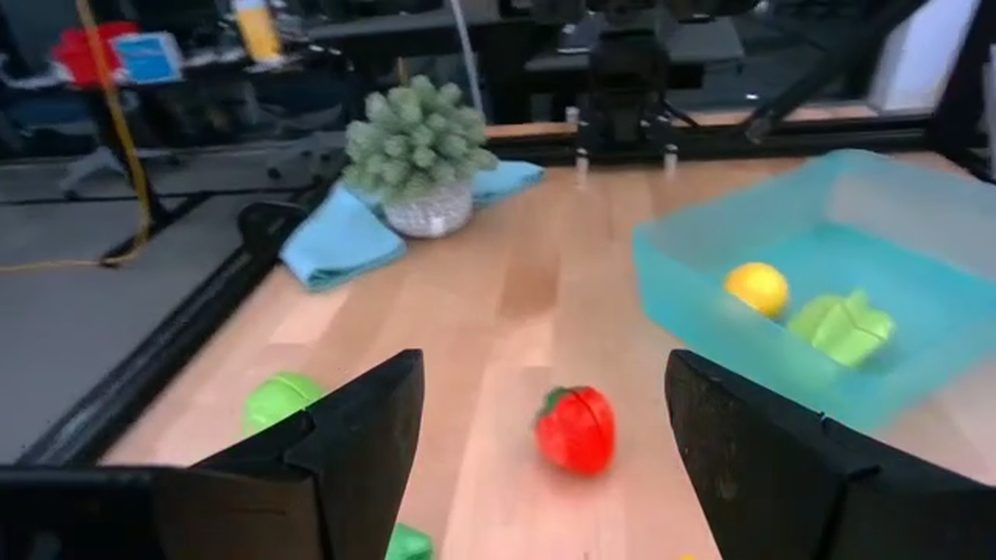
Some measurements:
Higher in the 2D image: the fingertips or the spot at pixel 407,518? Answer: the fingertips
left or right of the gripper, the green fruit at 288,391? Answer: left
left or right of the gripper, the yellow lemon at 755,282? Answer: right
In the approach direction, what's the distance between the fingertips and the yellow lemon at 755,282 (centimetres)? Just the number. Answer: 23.4
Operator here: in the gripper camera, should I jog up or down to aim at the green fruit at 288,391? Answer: down
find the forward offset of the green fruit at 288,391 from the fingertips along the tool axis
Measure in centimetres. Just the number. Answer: 17.2
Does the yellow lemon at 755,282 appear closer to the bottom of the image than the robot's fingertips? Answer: no
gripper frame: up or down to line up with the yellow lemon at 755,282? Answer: down
